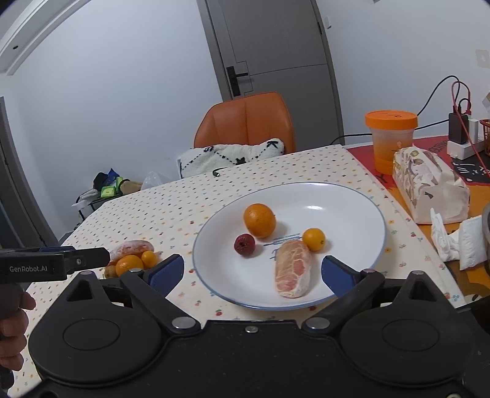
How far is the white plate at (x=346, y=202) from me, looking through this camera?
26.7cm
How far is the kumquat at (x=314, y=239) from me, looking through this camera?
23.1cm
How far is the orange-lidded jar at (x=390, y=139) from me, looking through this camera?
32.7cm
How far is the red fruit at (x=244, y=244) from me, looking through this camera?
25.5cm
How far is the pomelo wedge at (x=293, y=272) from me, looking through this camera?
19.6cm
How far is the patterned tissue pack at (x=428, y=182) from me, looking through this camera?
21.2cm
